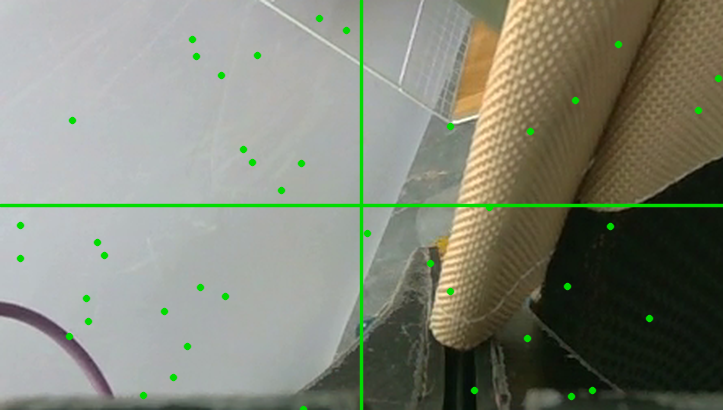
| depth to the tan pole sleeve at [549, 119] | 7.5 cm. |
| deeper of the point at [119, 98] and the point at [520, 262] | The point at [119, 98]. |
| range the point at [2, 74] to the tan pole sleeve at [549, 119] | 67.0 cm. |
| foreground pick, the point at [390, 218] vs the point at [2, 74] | The point at [2, 74]. |
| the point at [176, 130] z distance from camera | 73.0 cm. |
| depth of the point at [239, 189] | 76.9 cm. |
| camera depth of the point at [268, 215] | 78.9 cm. |
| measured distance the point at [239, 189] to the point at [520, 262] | 69.7 cm. |
